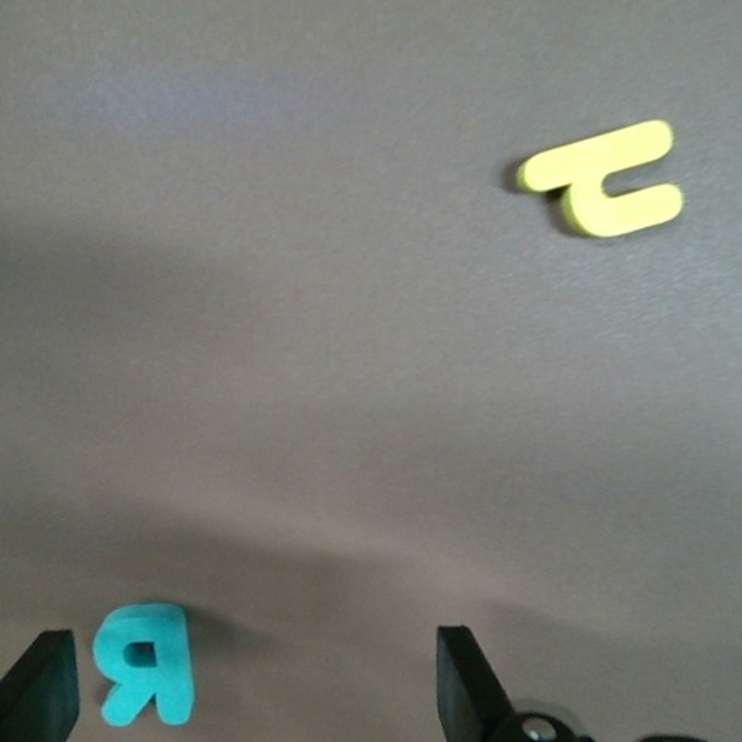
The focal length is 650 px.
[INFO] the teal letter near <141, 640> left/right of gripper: left
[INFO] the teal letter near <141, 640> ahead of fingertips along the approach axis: 1.3 cm
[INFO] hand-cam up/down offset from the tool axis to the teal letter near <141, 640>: down 0.7 cm
